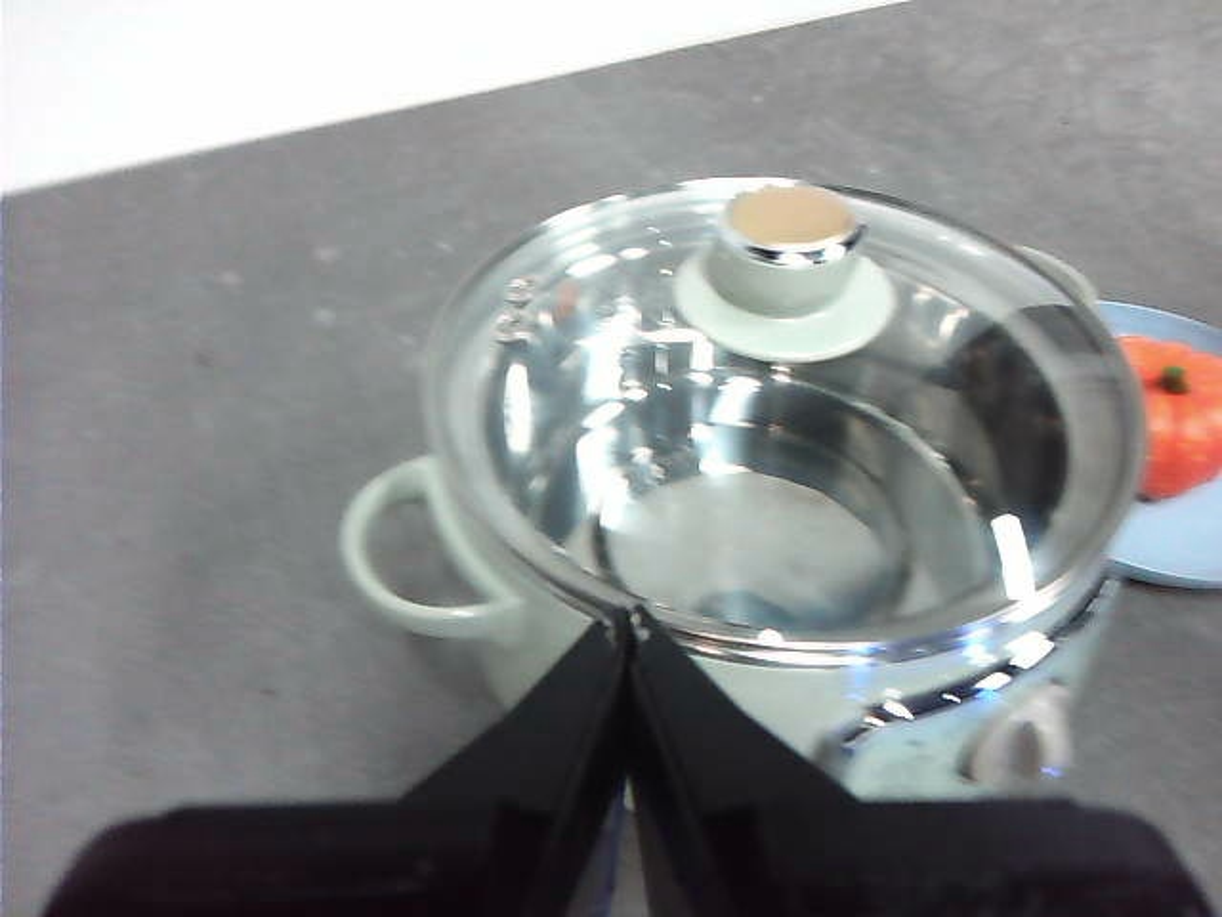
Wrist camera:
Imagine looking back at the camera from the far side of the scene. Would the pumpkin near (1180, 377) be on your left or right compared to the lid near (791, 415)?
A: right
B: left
B: left
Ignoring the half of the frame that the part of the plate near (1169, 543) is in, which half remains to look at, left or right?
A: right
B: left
B: left
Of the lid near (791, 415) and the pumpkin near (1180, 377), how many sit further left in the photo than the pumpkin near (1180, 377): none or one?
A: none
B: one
B: one
